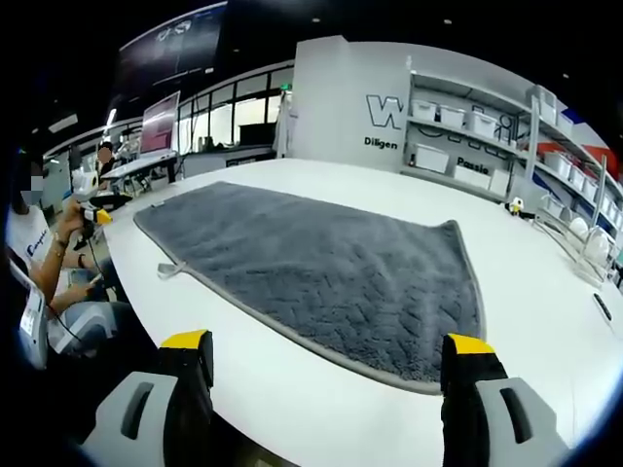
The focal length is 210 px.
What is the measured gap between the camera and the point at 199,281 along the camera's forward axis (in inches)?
8.33

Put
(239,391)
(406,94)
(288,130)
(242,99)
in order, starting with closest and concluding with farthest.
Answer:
(239,391) → (406,94) → (288,130) → (242,99)

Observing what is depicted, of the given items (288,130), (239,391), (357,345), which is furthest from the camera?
(288,130)

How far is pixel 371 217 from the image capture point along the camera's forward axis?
40.7cm

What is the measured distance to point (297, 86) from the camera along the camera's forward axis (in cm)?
240.1

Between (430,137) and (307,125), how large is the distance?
1.734 meters

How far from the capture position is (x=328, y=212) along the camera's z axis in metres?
0.414

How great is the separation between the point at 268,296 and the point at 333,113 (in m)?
2.973

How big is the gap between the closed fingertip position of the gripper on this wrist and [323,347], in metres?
0.042

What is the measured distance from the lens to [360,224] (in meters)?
0.373

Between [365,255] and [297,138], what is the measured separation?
2.987 metres

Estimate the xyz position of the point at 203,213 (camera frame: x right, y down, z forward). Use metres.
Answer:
(-0.253, -0.062, 0.382)

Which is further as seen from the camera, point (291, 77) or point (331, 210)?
point (291, 77)

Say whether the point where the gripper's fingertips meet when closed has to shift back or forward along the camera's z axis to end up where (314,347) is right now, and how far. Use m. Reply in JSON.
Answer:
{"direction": "forward", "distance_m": 0.026}

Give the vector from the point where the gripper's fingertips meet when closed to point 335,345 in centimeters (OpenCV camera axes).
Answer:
(-0.2, 2.9, 2.7)

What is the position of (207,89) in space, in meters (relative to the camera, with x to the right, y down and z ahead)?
(-3.016, -4.017, 3.609)

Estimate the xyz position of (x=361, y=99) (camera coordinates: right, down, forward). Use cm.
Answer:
(52.2, -196.0, 229.9)

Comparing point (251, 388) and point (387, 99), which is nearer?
point (251, 388)

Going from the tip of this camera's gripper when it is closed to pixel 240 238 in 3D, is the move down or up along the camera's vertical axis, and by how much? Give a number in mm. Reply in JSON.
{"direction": "up", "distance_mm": 61}

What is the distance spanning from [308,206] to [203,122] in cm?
591.3

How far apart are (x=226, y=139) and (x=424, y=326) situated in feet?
17.680

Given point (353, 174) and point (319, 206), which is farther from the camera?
point (353, 174)

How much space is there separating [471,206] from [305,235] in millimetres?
716

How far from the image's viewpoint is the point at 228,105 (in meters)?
3.752

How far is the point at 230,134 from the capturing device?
4088mm

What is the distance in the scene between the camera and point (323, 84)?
2308mm

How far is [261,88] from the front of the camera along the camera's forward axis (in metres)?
3.284
